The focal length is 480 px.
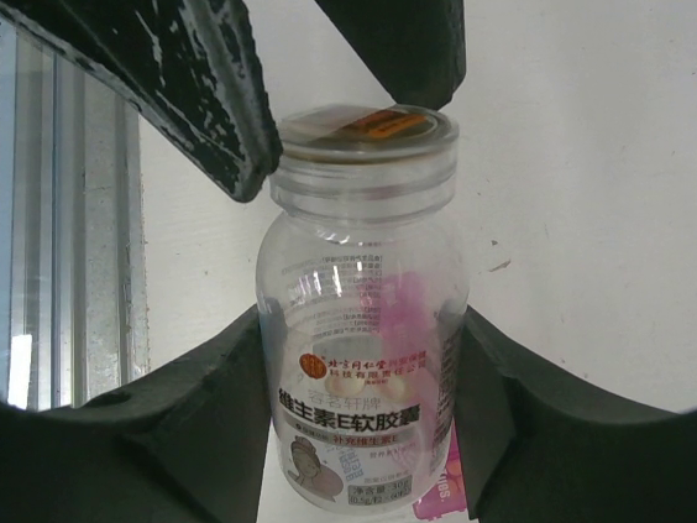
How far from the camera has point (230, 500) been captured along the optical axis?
9.5 cm

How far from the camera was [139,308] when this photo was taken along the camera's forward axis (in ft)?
1.040

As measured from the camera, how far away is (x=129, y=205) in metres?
0.332

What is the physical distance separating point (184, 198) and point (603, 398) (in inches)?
11.98

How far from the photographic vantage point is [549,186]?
1.056 ft

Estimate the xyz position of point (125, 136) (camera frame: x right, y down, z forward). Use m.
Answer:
(-0.157, -0.088, 0.343)

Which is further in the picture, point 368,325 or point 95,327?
point 95,327

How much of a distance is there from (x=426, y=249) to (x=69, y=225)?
1.018 feet

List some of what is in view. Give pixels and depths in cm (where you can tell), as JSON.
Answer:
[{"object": "small clear vial", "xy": [357, 361]}, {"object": "orange cap", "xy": [367, 126], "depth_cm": 9.4}]

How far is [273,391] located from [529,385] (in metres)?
0.062

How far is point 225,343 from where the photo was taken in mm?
108

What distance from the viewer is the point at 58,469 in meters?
0.049

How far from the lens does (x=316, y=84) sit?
0.345 m

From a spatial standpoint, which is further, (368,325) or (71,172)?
(71,172)

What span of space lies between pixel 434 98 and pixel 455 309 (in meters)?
0.049

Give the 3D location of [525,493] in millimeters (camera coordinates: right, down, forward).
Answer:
(27, 36, 73)

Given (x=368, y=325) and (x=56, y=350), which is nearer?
(x=368, y=325)

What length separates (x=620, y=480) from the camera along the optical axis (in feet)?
0.169
